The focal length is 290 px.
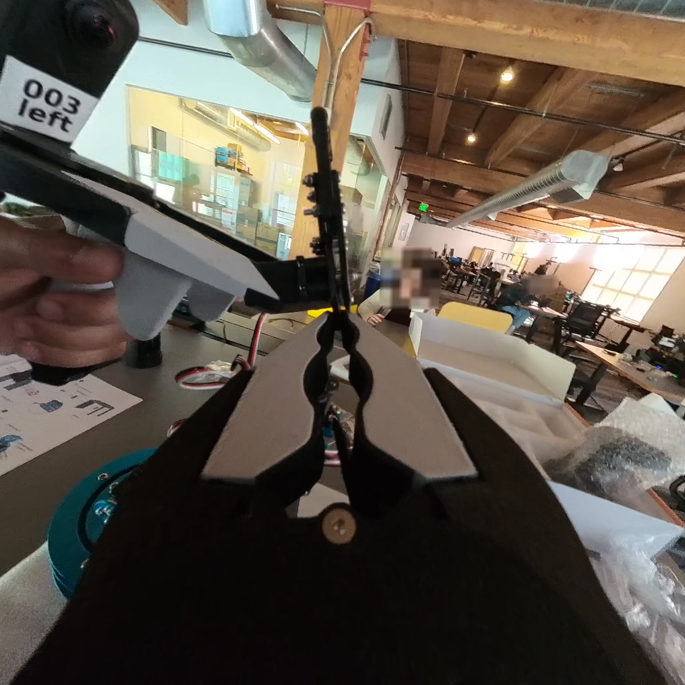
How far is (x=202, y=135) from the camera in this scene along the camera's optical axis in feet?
13.529

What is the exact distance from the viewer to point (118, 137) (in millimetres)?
4331

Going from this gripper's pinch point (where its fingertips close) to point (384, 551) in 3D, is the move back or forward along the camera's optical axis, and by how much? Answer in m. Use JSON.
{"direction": "back", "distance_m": 0.104}

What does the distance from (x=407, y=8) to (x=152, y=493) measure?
10.105 ft

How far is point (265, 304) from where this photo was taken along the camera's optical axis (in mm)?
126

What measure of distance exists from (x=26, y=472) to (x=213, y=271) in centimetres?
38.5

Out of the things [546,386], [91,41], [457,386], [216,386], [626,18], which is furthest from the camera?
[626,18]

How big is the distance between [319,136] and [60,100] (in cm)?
14.7

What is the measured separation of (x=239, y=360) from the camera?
26.0 centimetres

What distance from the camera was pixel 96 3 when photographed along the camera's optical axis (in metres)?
0.131

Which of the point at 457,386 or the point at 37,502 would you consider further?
the point at 457,386

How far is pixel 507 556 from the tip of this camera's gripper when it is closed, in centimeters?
12.0

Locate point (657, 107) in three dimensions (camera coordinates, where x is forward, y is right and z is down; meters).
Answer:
(3.237, 3.550, -2.650)

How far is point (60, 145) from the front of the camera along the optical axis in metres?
0.156

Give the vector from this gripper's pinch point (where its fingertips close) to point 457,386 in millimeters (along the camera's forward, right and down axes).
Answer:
(470, 251, 110)

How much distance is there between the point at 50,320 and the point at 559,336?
403.2 cm

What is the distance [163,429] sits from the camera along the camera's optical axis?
405 mm

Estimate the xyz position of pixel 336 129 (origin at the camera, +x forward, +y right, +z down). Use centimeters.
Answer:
(234.8, -5.1, -173.9)

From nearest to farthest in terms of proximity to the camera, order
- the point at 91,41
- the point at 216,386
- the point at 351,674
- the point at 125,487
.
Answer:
the point at 351,674
the point at 91,41
the point at 125,487
the point at 216,386

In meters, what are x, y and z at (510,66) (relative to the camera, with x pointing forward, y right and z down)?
(3.174, 1.854, -3.052)

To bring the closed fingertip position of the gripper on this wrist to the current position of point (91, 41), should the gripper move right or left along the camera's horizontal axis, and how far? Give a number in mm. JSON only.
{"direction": "left", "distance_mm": 121}

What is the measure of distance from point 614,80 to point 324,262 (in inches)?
197.94

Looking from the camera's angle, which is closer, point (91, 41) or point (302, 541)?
point (302, 541)

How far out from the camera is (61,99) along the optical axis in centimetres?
14.8

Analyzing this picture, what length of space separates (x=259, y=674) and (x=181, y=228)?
13.6 centimetres

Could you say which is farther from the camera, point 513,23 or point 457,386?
point 513,23

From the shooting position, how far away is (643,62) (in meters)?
1.887
